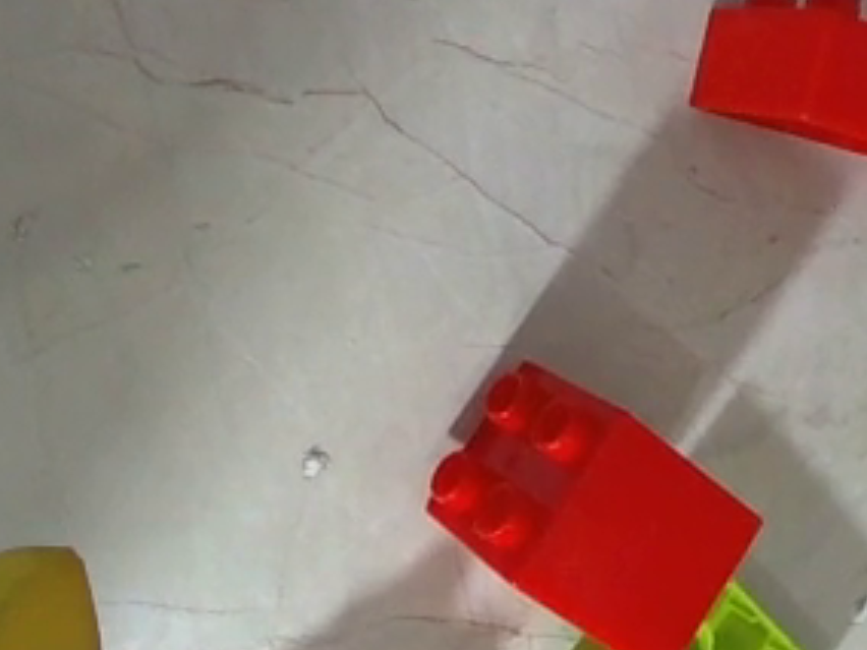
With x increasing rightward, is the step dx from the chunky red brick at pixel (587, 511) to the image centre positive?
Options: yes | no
no
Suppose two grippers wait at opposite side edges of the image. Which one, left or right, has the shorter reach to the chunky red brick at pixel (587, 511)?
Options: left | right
right
